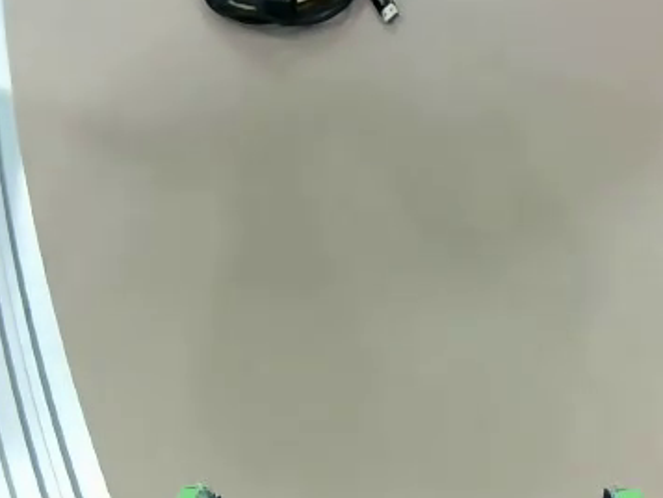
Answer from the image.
What's the camera's distance to point column 563, row 240? A rough figure will do. Don't use digits.
=> forty centimetres
the camera and point column 52, row 266 less than 68 centimetres apart?
=> yes
Ranking point column 461, row 43 and point column 277, row 393 by distance from the camera, which comes out farther?
=> point column 461, row 43
Need depth of point column 435, row 409 from the camera. A rough figure will do. Don't use digits.
=> thirty-six centimetres
What's the z-distance of point column 481, row 340 from the camera? A rough figure will do. Don't use digits.
=> thirty-eight centimetres
I'm wondering how far point column 643, row 437 is from point column 52, row 266. A rough figure will do. Don't use digits.
=> thirty-nine centimetres
Distance from point column 435, row 409 to point column 461, row 43? A rough figure will do. Don't use digits.
=> twenty-eight centimetres
